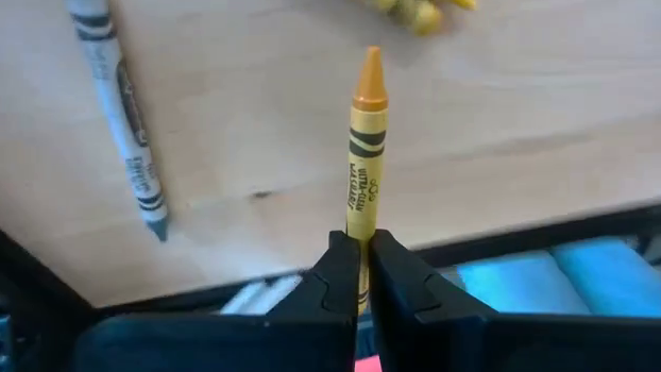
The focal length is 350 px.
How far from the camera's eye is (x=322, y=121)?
11.8 cm

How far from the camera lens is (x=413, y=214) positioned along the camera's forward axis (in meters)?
0.150

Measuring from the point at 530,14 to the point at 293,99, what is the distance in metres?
0.075

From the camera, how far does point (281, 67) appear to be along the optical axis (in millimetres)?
106

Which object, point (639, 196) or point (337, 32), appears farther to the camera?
point (639, 196)

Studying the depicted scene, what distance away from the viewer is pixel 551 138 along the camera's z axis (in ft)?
0.423

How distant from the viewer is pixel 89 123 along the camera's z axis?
0.113 meters

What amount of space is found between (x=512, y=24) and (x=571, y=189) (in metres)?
0.083

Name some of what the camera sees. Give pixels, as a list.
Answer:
- yellow-orange crayon [363,144]

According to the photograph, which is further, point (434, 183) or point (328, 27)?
point (434, 183)

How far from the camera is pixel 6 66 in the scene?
0.100m

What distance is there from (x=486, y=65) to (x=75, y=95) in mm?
130

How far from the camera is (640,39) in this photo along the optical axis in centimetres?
10.7

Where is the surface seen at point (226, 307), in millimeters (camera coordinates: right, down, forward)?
(-51, 60, 170)

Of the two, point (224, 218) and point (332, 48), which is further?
point (224, 218)

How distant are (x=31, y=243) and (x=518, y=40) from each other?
0.670 feet

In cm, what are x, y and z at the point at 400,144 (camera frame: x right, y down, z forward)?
(2.6, -1.5, 12.6)

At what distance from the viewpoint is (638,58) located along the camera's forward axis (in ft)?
0.365
